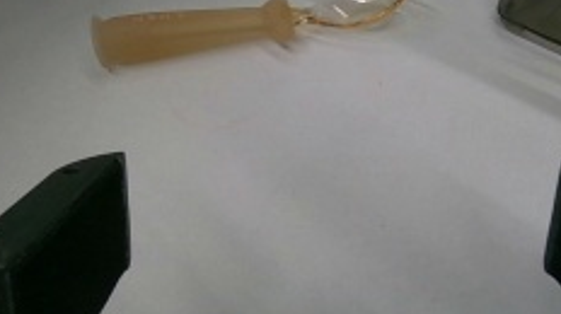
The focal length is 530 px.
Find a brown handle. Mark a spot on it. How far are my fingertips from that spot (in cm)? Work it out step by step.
Where the fingertips would meet: pixel (326, 170), depth: about 11.2 cm
Brown handle: pixel (136, 37), depth: about 20.7 cm
Forward = object depth - fingertip depth = 20.7 - 11.2 = 9.5 cm
Right of the fingertips: about -6.7 cm
Down from the fingertips: about -4.7 cm
Straight-line distance = sqrt(forward^2 + right^2 + down^2) = sqrt(9.5^2 + (-6.7)^2 + (-4.7)^2) = 12.5 cm
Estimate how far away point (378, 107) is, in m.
0.187
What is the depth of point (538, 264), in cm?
14.3
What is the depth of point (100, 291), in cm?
8.0
